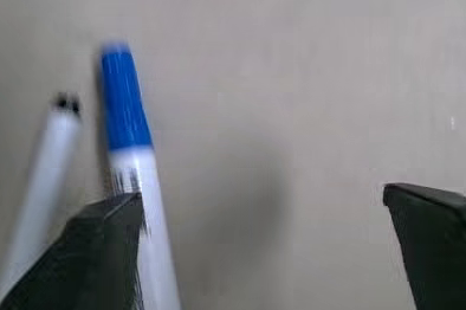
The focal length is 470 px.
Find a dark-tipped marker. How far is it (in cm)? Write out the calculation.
Position in the image: (43, 195)
Edges: (23, 199), (56, 209)
Size in the image = √((56 − 23)² + (209 − 199)²) = 34 px
Actual size ≈ 1.0 cm
Depth = focal length × actual size / size in the image = 470 × 1.0 / 34 = 13.8 cm
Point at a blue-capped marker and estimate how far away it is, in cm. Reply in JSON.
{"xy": [156, 241], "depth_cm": 13.2}
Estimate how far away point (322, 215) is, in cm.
14.7
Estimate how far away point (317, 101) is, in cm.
14.9
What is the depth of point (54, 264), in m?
0.070
